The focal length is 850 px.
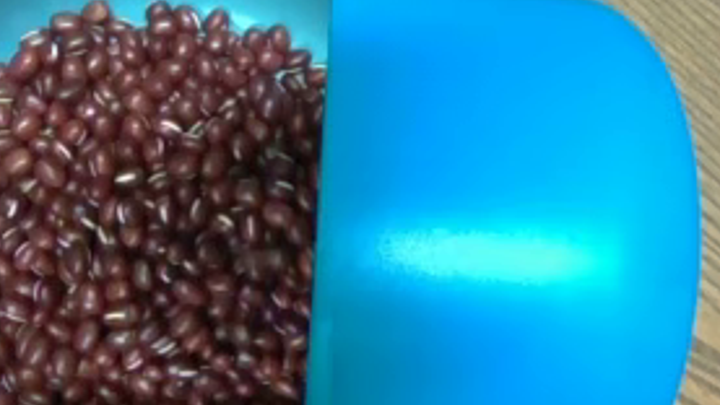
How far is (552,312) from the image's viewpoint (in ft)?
0.34

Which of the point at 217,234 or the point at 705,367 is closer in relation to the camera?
the point at 217,234

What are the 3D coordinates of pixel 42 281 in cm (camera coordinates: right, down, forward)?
(-7.4, 1.8, 19.2)

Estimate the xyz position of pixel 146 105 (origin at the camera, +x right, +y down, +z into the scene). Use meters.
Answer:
(-0.050, -0.023, 0.199)

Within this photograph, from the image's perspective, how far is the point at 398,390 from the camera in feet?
0.34

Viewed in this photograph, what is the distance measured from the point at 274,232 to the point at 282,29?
53 mm

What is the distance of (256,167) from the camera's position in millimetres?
201

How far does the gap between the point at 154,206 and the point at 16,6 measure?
2.32 inches

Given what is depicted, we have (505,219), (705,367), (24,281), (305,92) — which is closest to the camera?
(505,219)

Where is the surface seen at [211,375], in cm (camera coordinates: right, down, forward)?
(-3.5, 4.1, 19.8)

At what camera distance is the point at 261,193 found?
0.20 metres

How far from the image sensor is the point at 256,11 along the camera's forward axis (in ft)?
0.70

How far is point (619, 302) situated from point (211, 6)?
14.4cm

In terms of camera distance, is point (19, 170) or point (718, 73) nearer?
point (19, 170)

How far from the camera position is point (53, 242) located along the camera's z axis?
0.19 meters

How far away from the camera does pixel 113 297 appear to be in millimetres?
191

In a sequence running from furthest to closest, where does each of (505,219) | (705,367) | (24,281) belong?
(705,367) > (24,281) > (505,219)

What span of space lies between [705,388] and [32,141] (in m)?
0.22

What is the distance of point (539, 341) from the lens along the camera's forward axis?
0.340ft

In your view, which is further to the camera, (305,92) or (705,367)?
(705,367)

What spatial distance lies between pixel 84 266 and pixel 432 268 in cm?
11.5

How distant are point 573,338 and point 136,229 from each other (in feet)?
0.39

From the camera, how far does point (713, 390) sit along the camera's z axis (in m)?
0.28
